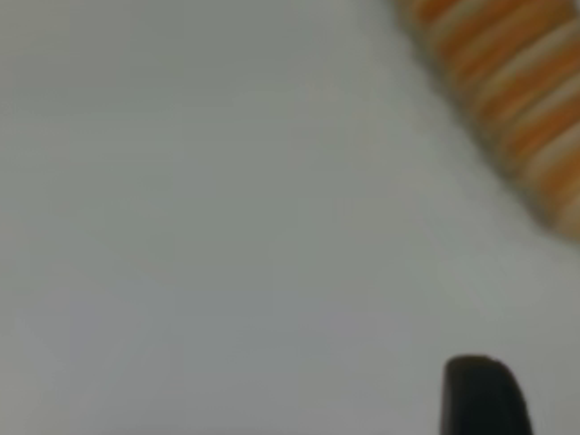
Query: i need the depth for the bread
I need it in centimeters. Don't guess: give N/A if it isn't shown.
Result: 41 cm
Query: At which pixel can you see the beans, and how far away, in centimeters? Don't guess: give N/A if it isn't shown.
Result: N/A
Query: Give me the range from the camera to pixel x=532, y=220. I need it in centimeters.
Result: 44 cm
